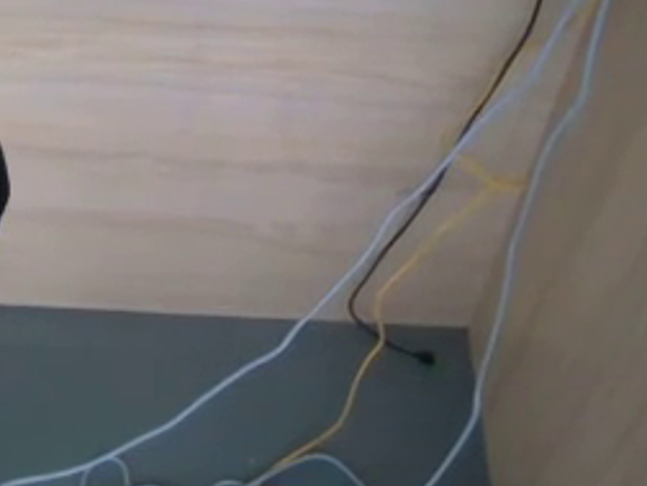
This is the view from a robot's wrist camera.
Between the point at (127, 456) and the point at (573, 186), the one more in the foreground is the point at (573, 186).
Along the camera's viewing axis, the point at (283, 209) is one hundred eighteen centimetres out.
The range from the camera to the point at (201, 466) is one hundred twenty-two centimetres.
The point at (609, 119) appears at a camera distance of ninety-one centimetres.
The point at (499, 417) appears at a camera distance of one hundred twenty-three centimetres.
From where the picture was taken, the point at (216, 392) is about one hundred twenty-eight centimetres away.
